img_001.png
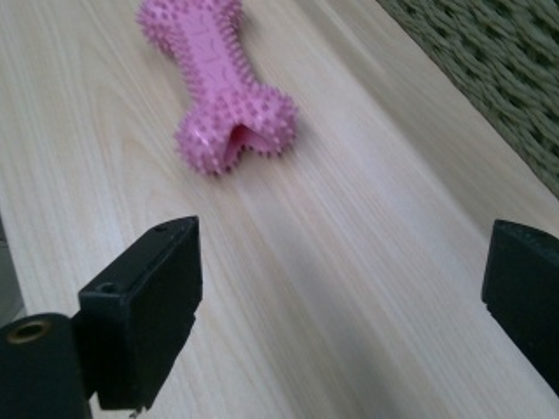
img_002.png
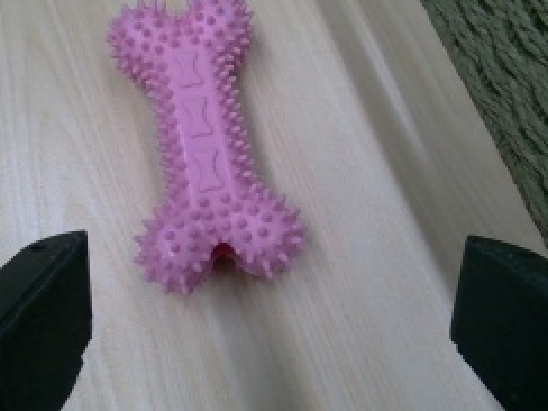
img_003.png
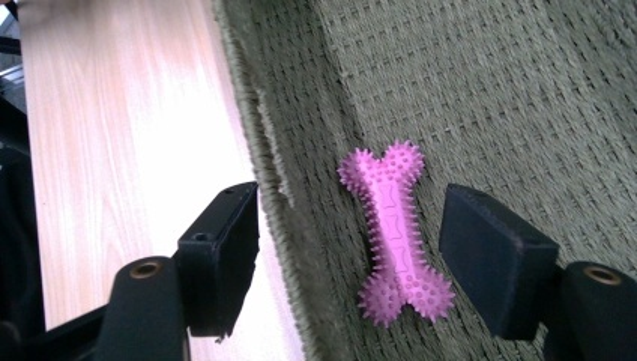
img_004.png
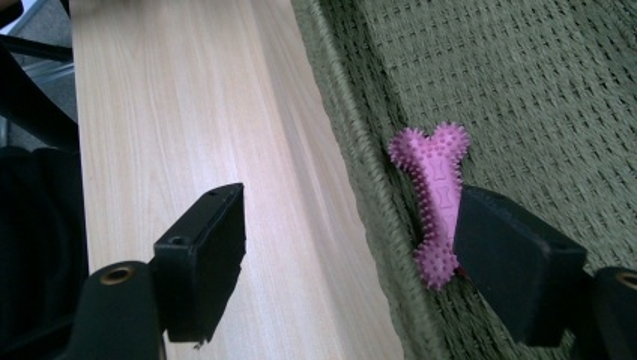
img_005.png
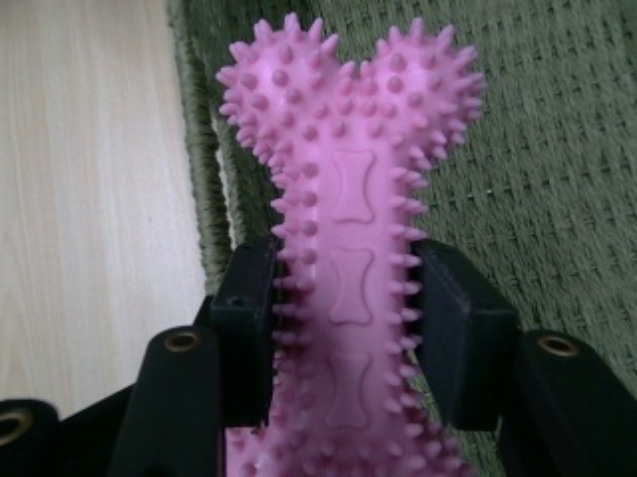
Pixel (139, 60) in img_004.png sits 33.9 centimeters from the camera.
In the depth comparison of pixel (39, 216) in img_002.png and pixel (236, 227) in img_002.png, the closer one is pixel (236, 227) in img_002.png.
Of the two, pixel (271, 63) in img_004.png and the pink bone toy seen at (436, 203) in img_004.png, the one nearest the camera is the pink bone toy seen at (436, 203) in img_004.png.
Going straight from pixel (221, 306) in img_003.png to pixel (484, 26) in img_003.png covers 28.6 centimeters.
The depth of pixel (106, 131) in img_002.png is 20.1 centimeters.
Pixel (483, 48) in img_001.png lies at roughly 16.9 centimeters from the camera.
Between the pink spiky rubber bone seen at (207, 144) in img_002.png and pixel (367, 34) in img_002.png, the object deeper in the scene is pixel (367, 34) in img_002.png.
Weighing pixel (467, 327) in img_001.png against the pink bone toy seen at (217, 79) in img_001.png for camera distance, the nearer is pixel (467, 327) in img_001.png.
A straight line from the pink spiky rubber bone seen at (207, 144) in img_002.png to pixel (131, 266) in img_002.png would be 5.6 centimeters long.
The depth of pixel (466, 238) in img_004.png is 9.6 centimeters.
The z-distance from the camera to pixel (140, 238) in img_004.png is 28.2 centimeters.
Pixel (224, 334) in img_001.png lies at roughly 16.0 centimeters from the camera.
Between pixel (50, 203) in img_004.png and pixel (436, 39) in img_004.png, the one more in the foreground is pixel (436, 39) in img_004.png.
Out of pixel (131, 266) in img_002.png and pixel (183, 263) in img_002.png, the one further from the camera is pixel (131, 266) in img_002.png.
